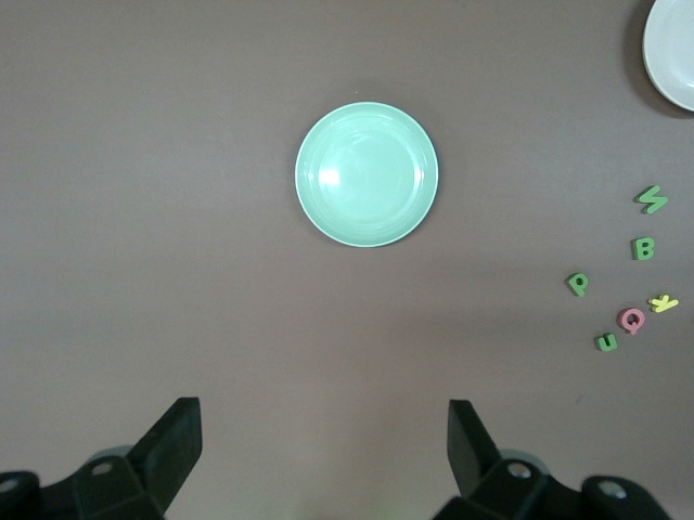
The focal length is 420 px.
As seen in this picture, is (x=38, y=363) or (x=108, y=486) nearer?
(x=108, y=486)

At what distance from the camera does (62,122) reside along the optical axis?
61.8 cm

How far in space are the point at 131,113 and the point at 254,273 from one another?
295mm

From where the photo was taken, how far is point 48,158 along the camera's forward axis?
0.625m

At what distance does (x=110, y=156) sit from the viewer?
622 mm

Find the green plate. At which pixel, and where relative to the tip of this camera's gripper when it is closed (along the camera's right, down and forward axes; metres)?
(365, 173), offset (0.033, -0.193, 0.442)

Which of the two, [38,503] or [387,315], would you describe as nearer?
[38,503]

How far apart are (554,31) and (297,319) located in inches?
21.59

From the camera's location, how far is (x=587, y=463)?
655mm

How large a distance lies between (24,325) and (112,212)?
236 millimetres

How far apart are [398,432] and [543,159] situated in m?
0.466

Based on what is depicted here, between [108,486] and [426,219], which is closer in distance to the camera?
[108,486]

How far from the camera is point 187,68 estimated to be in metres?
0.601

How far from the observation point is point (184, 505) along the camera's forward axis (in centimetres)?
69.0

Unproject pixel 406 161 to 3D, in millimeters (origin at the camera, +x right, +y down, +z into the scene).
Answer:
(79, -147, 600)

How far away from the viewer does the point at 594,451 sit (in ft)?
2.140

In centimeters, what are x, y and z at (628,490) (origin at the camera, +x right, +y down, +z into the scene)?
(6.3, 5.1, 9.4)

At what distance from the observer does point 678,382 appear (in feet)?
2.080
